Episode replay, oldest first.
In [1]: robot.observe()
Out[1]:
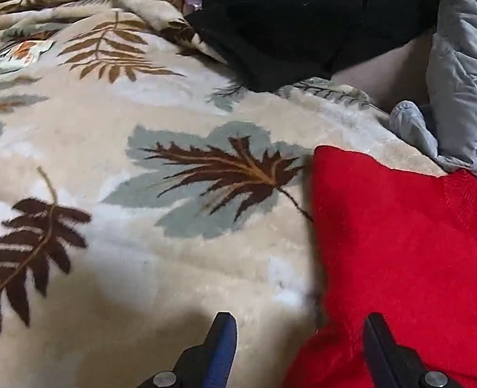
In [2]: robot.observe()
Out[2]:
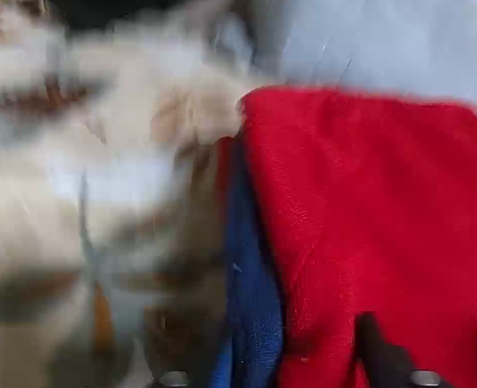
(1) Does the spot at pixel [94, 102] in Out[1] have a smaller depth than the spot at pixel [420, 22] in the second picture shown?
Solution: yes
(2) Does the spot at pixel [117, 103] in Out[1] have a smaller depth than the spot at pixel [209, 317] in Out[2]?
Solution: no
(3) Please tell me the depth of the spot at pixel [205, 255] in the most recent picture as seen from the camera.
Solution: 20.1 cm
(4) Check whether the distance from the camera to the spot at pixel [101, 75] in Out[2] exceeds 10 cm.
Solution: yes
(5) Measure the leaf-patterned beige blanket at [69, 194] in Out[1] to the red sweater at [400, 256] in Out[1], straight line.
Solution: 21.4 cm
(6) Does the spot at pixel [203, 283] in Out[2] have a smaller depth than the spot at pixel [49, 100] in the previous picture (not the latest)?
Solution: yes
